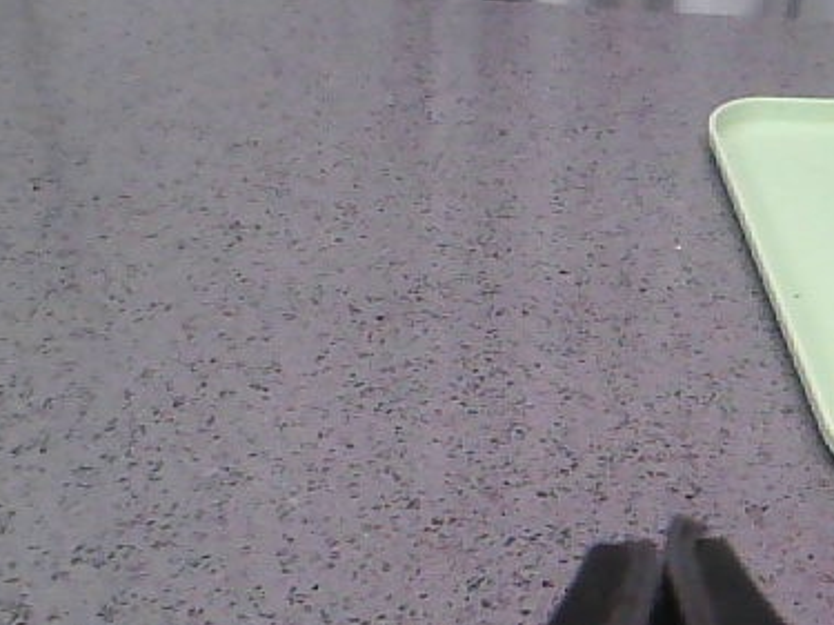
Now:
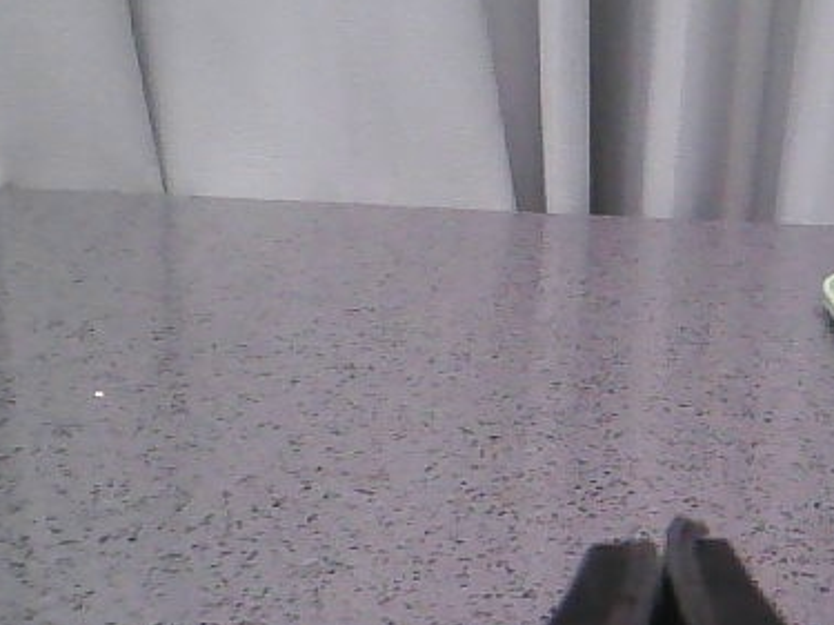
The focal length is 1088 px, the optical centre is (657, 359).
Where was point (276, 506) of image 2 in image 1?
[176, 406]
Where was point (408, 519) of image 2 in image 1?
[301, 420]
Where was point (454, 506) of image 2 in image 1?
[344, 403]
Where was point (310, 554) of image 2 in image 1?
[212, 464]
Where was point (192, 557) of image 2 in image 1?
[102, 469]
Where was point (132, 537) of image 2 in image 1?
[42, 447]
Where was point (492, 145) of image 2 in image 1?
out of view
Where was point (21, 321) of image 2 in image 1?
out of view
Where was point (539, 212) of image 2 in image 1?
out of view
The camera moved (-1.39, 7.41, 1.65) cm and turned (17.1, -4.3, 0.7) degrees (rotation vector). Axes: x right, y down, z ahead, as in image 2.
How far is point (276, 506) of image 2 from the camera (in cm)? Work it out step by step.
In image 1: (176, 406)
Lens distortion: small
Corrected for the turn = (176, 406) rotated by (-17.1, 4.3, -0.7) degrees = (248, 745)
Disparity in y = 745 - 506 = 239 px
Pixels from centre = 745 - 359 = 386 px
Depth = (focal length * move down - pixels from centre * move ahead) / disparity = (1088 * 7.41 - 386 * 1.65) / 239 = (8062.08 - 636.9) / 239 = 7425.18 / 239 = 31.1 cm
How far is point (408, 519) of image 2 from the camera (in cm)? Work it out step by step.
In image 1: (301, 420)
Lens distortion: small
Corrected for the turn = (301, 420) rotated by (-17.1, 4.3, -0.7) degrees = (373, 761)
Disparity in y = 761 - 519 = 242 px
Pixels from centre = 761 - 359 = 402 px
Depth = (focal length * move down - pixels from centre * move ahead) / disparity = (1088 * 7.41 - 402 * 1.65) / 242 = (8062.08 - 663.3) / 242 = 7398.78 / 242 = 30.6 cm
